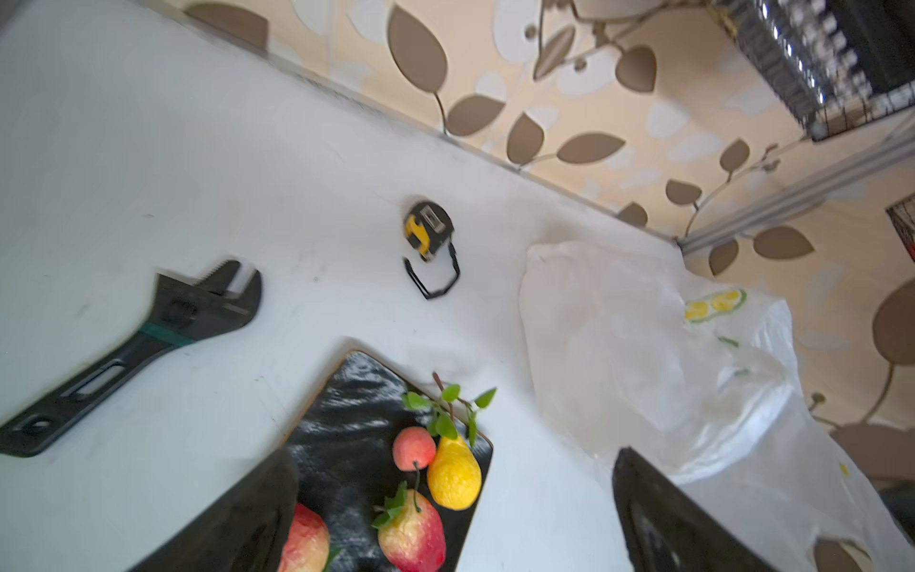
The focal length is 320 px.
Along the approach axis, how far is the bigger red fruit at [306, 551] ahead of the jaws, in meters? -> Approx. 0.067 m.
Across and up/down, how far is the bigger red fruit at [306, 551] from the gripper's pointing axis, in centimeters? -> It's 10.9 cm left and 17.9 cm down in the gripper's frame.
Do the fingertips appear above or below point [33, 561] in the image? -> In the image, the fingertips are above point [33, 561].
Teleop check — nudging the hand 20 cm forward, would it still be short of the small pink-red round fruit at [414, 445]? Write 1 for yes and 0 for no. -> 0
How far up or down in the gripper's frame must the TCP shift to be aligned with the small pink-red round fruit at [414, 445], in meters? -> The gripper should go 0.179 m down.
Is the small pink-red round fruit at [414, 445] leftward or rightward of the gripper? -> Left, that's it.
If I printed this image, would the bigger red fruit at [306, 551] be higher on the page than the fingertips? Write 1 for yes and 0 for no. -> 0.
